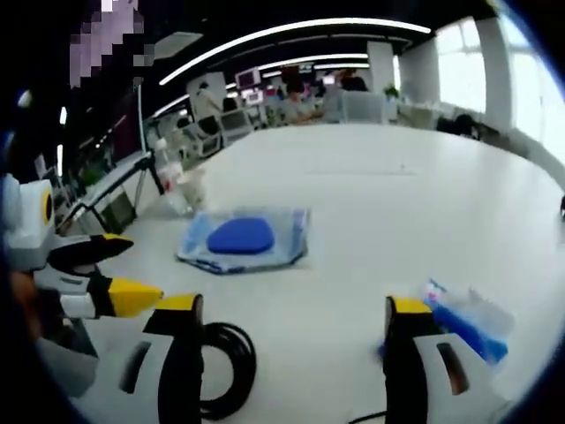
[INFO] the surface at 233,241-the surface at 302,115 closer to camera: the surface at 233,241
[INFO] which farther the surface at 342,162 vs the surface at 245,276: the surface at 342,162
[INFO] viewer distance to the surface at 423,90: 3002 mm
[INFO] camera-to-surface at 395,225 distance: 256 mm
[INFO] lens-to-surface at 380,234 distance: 249 mm
